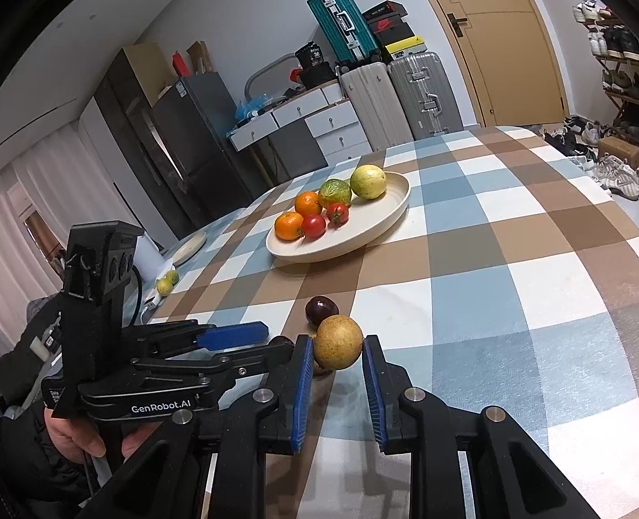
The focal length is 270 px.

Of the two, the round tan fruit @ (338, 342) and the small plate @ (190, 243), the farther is the small plate.
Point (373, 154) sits 585 mm from the camera.
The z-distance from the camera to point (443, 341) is 152 mm.
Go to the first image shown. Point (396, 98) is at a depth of 1437 mm.
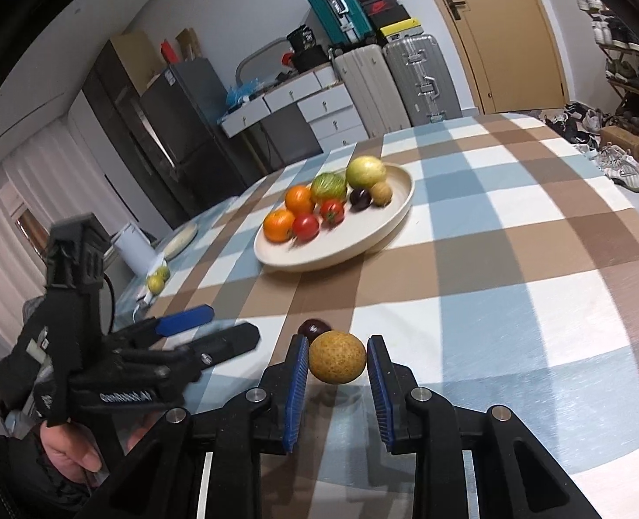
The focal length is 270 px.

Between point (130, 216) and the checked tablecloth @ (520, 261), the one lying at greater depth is point (130, 216).
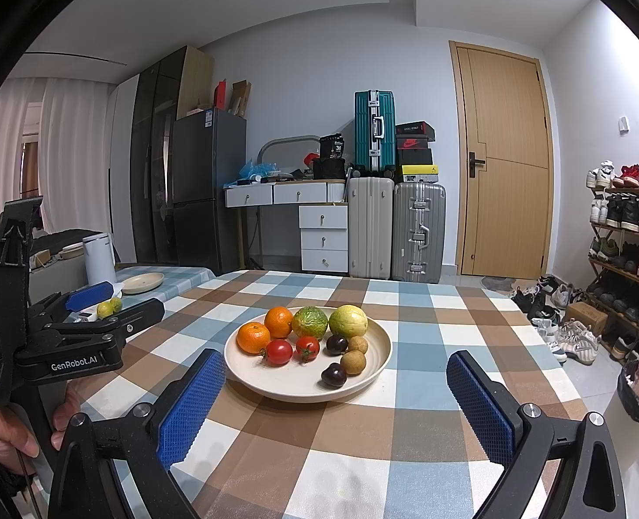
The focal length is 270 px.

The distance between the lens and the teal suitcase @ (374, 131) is 1650 mm.
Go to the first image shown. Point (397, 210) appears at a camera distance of 261 mm.
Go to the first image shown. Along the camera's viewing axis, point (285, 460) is 131 mm out.
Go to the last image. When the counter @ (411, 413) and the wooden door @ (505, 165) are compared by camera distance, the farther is the wooden door.
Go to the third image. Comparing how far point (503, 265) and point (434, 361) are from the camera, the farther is point (503, 265).
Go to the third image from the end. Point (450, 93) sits 1292 mm from the camera.
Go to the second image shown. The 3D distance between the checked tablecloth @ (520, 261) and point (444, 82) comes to 1637 mm.
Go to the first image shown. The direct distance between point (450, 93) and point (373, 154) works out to 1259 mm.
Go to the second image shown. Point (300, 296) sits 247 mm from the camera.
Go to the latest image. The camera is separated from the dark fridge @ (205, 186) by 2013 mm.
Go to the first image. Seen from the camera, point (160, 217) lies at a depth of 2763 mm.
